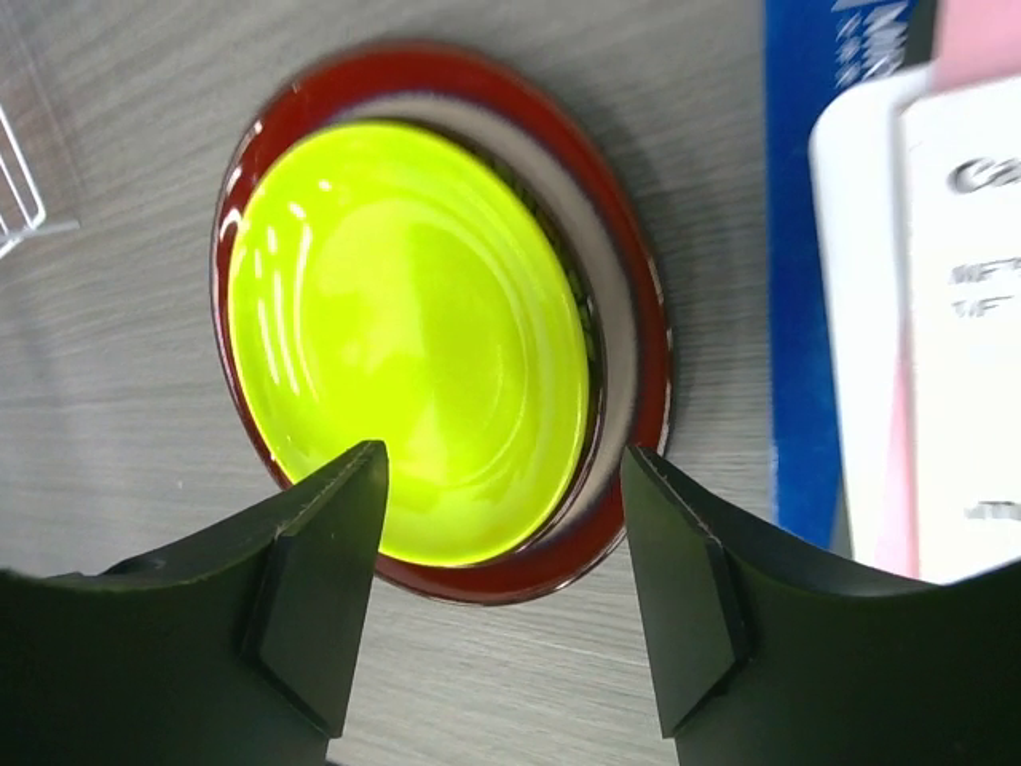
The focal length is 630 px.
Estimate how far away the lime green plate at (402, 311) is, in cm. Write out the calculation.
Actual size ≈ 14.7 cm
Opposite edges: (319, 135), (496, 554)
Size in the image = sqrt((496 - 319)^2 + (554 - 135)^2) = 455 px
Depth = focal length * actual size / size in the image = 630 * 14.7 / 455 = 20.4 cm
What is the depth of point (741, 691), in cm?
7.3
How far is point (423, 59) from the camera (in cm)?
18.9
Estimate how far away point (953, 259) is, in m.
0.138
